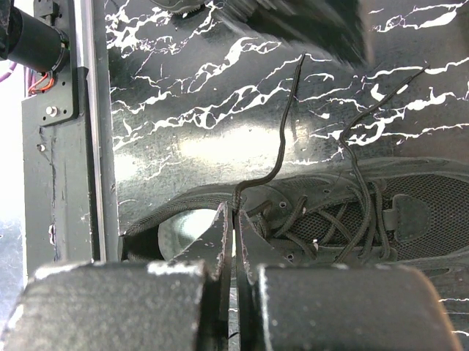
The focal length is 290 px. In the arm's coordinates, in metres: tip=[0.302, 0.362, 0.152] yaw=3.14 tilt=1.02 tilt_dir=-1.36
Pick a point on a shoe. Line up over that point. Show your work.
Shoe: at (308, 215)
Spot straight below the gripper: (282, 213)
Error right in the image: about 0.033 m
Error up in the image: about -0.001 m
Image right, in the arm's axes = (cos(yaw), sin(yaw)) = (cos(3.14), sin(3.14)) = (-1.000, 0.002)
Image up, in the arm's axes = (-sin(yaw), cos(yaw)) = (-0.002, -1.000)
Move = error right * image right + error up * image up = 0.033 * (-1.000, 0.002) + (-0.001) * (-0.002, -1.000) = (-0.033, 0.001) m
Goal = tip + move = (0.302, 0.362) + (-0.033, 0.001) = (0.269, 0.363) m
Distance to move = sqrt((-0.033)^2 + 0.001^2) = 0.033 m
Already lined up (within 0.02 m)? 0.033 >= 0.02, so no
